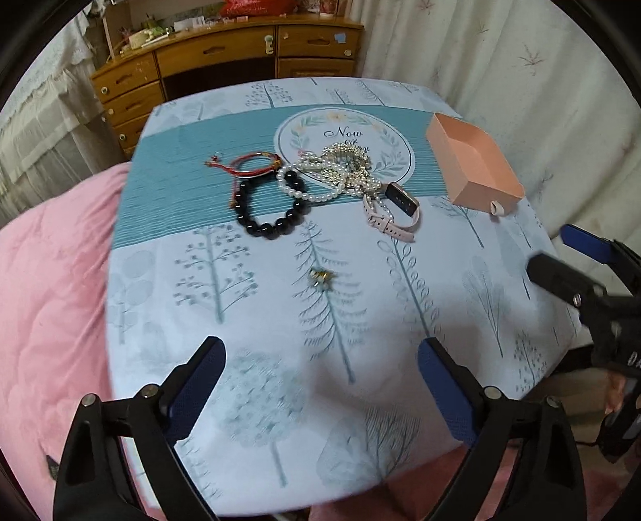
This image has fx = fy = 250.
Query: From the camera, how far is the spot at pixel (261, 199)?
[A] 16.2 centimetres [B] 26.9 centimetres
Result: [B] 26.9 centimetres
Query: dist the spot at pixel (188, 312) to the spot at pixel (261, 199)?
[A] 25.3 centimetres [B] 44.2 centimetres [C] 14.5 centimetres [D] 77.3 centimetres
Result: [C] 14.5 centimetres
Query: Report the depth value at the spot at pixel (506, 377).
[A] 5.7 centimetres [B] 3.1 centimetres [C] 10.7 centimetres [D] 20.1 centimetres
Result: [D] 20.1 centimetres
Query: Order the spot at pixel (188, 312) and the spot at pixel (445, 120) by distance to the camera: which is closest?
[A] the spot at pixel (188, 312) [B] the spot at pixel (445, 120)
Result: [A] the spot at pixel (188, 312)
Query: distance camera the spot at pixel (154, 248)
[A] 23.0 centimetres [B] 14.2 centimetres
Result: [A] 23.0 centimetres
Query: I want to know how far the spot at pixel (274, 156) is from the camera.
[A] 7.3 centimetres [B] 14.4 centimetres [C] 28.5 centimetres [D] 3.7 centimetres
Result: [C] 28.5 centimetres
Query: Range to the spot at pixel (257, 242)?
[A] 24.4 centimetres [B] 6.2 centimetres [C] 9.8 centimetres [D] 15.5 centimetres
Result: [A] 24.4 centimetres
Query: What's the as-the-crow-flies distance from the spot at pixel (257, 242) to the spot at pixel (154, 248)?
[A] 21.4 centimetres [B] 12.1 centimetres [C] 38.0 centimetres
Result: [B] 12.1 centimetres
